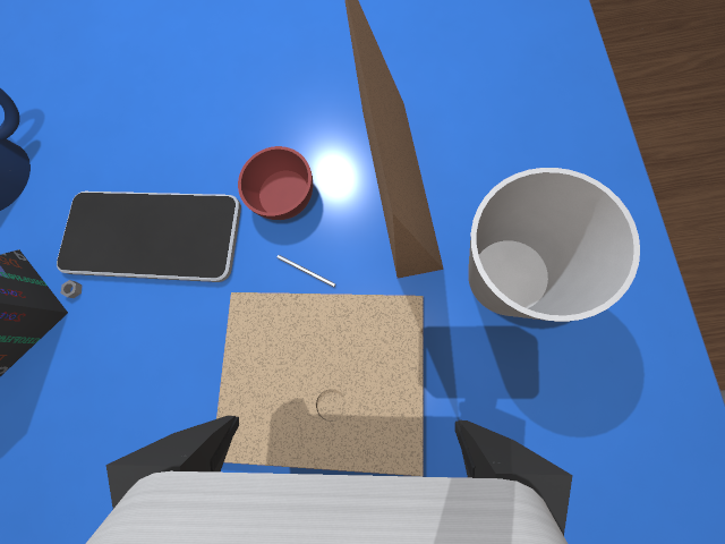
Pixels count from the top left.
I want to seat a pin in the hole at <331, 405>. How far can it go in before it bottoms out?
3 mm.

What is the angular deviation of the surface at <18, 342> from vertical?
0 degrees.

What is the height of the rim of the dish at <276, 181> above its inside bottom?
24 mm.

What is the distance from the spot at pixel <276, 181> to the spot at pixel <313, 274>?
90 mm.

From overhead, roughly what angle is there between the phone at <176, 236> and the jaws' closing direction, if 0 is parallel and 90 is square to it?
3 degrees.

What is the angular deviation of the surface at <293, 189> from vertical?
90 degrees.

